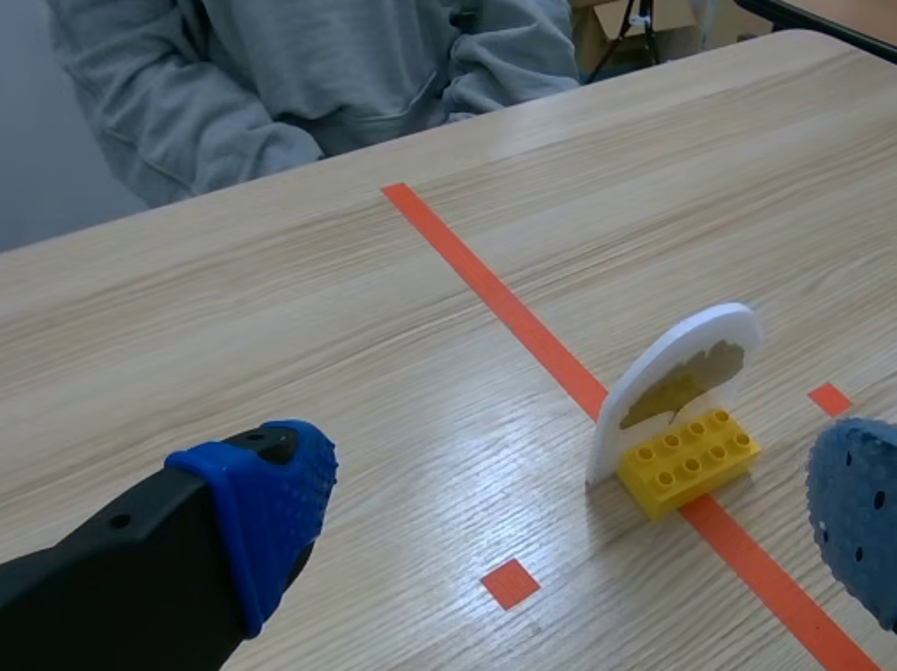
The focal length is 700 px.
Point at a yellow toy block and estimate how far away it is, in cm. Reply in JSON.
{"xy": [696, 457], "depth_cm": 33.6}
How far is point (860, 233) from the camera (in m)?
0.502
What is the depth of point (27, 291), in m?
0.442
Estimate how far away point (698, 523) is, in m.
0.338
